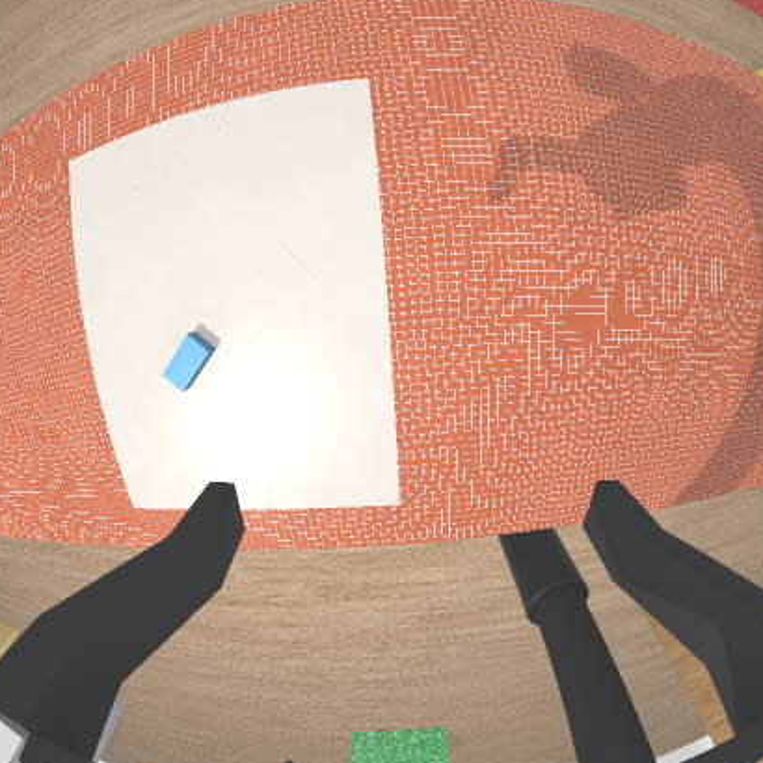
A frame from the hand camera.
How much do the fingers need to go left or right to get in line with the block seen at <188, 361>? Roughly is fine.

Left: 193 mm.

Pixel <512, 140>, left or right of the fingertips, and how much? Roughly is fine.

Right: 107 mm.

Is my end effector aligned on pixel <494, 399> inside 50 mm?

No.

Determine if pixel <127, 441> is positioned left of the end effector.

Yes.

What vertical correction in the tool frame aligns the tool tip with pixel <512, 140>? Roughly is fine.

Up: 176 mm.

